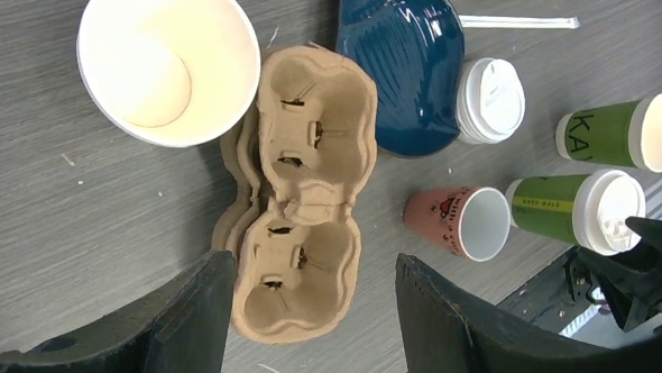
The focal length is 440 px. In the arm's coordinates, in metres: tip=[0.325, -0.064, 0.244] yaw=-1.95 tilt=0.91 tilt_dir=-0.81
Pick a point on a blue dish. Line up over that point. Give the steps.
Blue dish: at (401, 28)
Spot straight below the gripper: (179, 207)
Error right in the image ≈ 0.199 m
Error up in the image ≈ 0.161 m
Image right, in the arm's axes = (cos(yaw), sin(yaw)) = (cos(-1.95), sin(-1.95)) = (-0.370, -0.929)
Image up, in the arm's axes = (-sin(yaw), cos(yaw)) = (0.929, -0.370)
Move = error right · image right + error up · image up = 0.199 · (-0.370, -0.929) + 0.161 · (0.929, -0.370) = (0.076, -0.244) m
Goal = tip + move = (0.325, -0.064) + (0.076, -0.244) = (0.401, -0.308) m
Length of the move = √(0.076² + (-0.244)²) = 0.256 m
Lined up already (within 0.02 m)? 0.256 ≥ 0.02, so no
